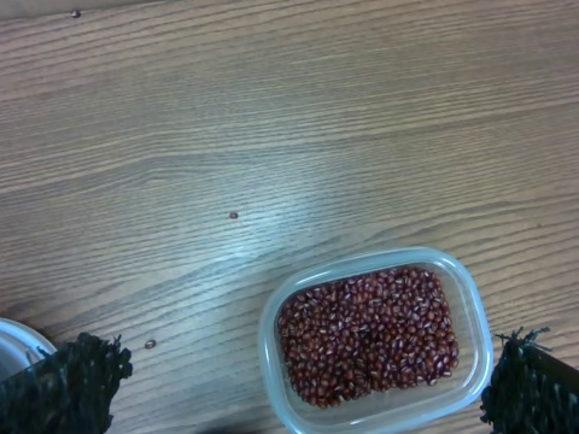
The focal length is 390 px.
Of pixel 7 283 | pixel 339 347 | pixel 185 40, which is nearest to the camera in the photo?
pixel 339 347

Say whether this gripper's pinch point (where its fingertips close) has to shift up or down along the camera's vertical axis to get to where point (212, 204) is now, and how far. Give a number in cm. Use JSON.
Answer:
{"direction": "up", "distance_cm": 4.5}

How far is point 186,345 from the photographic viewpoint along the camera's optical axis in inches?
12.93

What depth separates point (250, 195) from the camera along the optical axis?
34.7 cm

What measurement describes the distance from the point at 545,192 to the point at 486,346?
18.2cm

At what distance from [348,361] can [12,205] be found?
1.005 feet

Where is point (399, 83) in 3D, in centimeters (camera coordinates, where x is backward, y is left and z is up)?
(-36.8, -10.6, 12.8)

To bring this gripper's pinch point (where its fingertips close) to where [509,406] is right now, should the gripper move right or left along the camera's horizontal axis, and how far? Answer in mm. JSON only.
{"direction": "right", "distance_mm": 47}

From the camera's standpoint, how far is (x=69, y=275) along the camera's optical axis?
1.091 feet

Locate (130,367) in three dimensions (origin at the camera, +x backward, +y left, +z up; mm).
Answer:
(-323, 128, -122)

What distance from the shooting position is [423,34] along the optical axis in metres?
0.376

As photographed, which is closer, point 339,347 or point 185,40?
point 339,347

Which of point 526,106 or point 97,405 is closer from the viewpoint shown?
point 97,405

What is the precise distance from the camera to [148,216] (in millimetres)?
342

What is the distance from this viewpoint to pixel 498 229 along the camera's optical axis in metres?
0.352

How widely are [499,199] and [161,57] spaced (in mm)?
341

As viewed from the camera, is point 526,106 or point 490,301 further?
point 526,106

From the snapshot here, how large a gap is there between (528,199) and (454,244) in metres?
0.088

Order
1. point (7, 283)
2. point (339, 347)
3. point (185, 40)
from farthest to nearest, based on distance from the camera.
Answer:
point (185, 40), point (7, 283), point (339, 347)

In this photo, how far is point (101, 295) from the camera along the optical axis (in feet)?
1.087

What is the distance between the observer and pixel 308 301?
0.304 m

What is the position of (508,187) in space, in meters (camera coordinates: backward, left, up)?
(-0.358, -0.207, 0.028)

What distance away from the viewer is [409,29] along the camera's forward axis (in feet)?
1.234

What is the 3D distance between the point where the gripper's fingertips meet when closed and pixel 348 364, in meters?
0.228

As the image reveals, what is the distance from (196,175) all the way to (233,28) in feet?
0.478

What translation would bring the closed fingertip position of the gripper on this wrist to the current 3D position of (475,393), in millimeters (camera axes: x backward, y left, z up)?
(-166, -123, -87)

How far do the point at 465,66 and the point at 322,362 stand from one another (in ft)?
1.007
